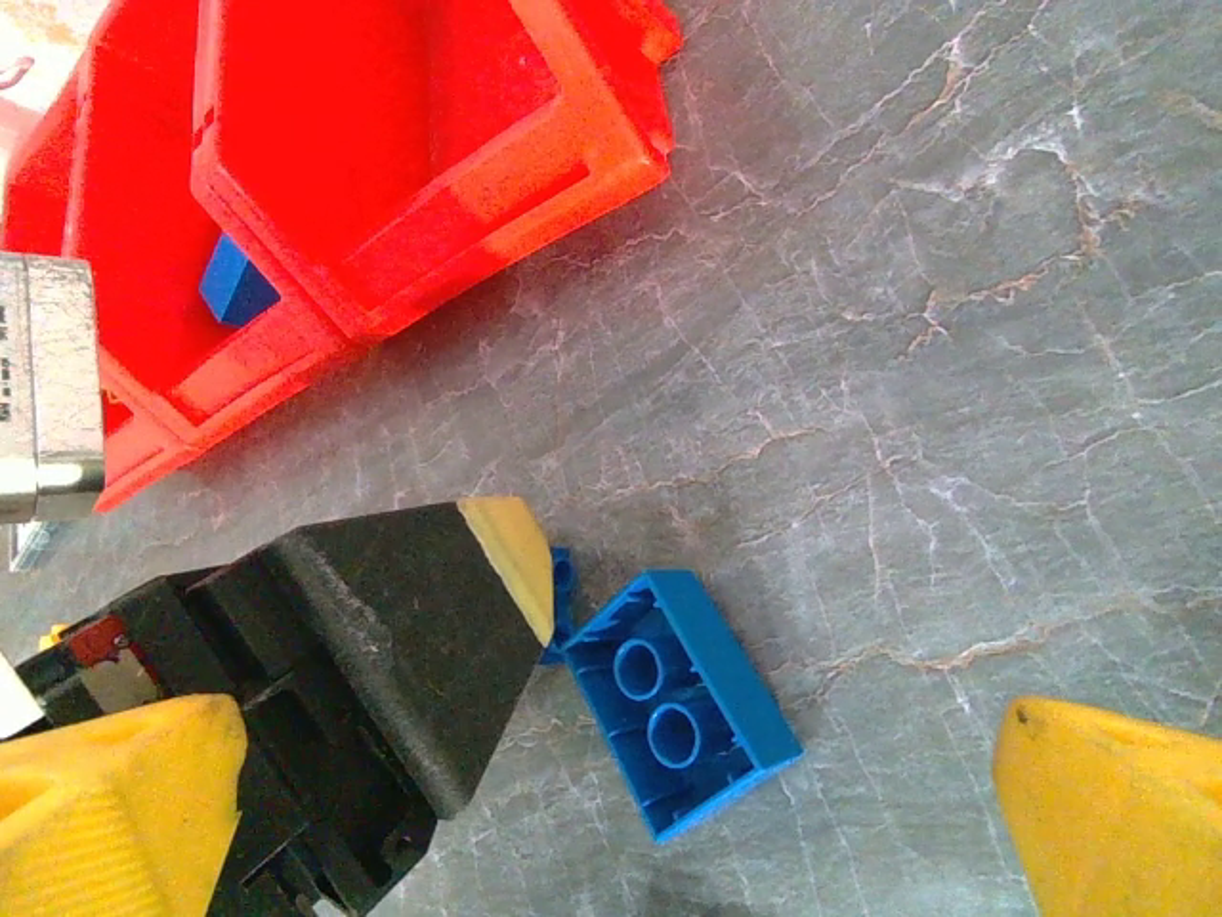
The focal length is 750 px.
<question>If this photo were flipped top-to-bottom, would the blue lego seen at <235, 291> be to the left or right of the blue block seen at <694, 726>?</question>
<answer>Left.</answer>
<question>Which half of the picture (left or right) would you mask so that the blue lego seen at <235, 291> stays visible?</question>
<answer>Right.</answer>
<question>Rotate this image 180 degrees: would the blue lego seen at <235, 291> then appear lower than the blue block seen at <694, 726>?</question>
<answer>Yes.</answer>
<question>If this image were a map with north pointing down, which of the blue block seen at <694, 726> or the blue lego seen at <235, 291> would lie further north?</question>
<answer>The blue block.</answer>
<question>Sorting objects by depth in ascending order, with depth measured from the camera, which comes first, the blue lego seen at <235, 291> or the blue block seen at <694, 726>?</question>
<answer>The blue block.</answer>
